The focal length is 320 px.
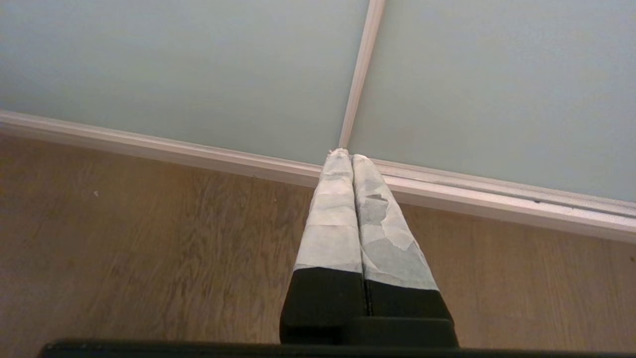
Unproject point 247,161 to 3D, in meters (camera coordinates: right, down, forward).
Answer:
(-0.160, -0.042, 0.720)

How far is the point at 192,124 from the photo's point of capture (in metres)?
0.643

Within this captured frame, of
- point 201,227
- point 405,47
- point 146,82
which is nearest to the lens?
point 405,47

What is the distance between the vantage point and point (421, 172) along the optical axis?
25.43 inches

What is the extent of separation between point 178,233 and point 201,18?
1.503 feet

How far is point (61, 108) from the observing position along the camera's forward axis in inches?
26.09

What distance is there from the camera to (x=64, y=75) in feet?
1.822

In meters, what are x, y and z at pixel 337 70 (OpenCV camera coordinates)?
(0.028, -0.163, 0.474)

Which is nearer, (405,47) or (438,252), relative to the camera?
(405,47)

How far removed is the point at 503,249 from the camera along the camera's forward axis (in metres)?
0.737

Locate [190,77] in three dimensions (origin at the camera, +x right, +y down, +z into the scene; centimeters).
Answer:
(-20.8, -16.7, 51.5)

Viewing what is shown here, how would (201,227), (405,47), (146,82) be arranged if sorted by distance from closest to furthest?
(405,47)
(146,82)
(201,227)

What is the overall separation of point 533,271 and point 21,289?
108.9cm

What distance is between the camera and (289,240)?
2.318 ft

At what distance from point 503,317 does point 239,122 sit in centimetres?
67.9

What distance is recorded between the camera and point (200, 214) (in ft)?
2.361

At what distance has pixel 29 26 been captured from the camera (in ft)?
1.525

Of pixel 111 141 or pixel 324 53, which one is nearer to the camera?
pixel 324 53

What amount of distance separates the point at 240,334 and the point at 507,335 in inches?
21.52

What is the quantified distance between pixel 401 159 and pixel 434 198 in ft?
0.574

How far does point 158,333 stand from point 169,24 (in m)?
0.547

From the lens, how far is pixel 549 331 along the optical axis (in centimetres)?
67.3
